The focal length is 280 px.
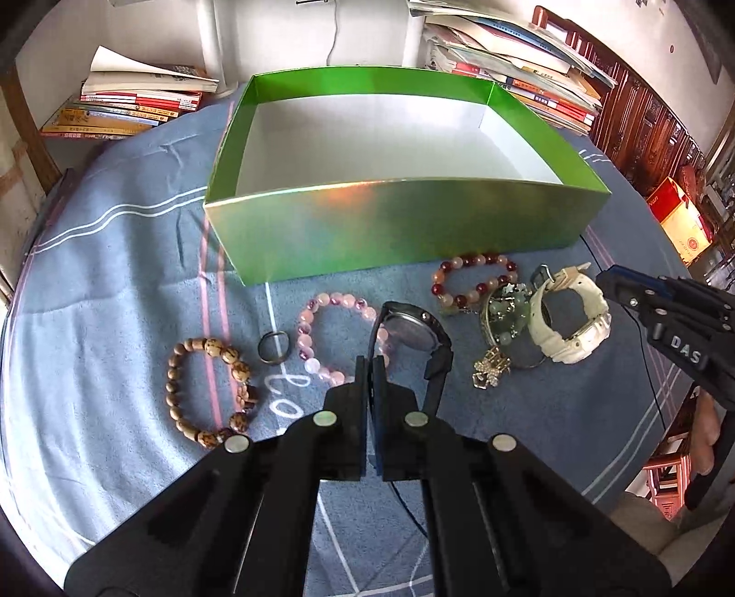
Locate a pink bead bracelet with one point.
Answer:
(321,335)

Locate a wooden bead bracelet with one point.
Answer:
(209, 390)

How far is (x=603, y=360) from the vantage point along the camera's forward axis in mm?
160

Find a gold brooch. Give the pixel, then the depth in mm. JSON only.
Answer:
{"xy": [492, 371], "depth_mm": 143}

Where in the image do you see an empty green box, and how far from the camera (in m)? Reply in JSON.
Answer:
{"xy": [395, 229], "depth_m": 0.153}

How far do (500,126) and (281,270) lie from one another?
295 mm

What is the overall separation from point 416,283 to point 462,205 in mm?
60

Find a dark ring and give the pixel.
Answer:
(273, 347)

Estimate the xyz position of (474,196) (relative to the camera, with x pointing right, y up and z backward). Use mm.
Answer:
(57, 51, -138)

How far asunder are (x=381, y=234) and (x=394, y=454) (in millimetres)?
115

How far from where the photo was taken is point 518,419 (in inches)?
5.56

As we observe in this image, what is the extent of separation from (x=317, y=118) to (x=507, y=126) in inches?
8.39

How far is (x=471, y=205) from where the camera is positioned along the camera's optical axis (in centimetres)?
14.4

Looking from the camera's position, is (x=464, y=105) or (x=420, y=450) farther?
(x=464, y=105)

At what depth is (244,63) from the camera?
0.359 metres

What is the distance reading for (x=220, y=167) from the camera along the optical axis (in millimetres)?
127

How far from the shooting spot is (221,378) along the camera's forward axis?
0.143m

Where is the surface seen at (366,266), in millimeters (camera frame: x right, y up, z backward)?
(0, 16, -180)

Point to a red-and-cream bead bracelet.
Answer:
(473, 280)

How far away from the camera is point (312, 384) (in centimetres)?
14.7

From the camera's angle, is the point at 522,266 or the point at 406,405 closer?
the point at 406,405

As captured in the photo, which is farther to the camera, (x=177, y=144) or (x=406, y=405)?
(x=177, y=144)

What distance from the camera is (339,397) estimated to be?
0.092 m
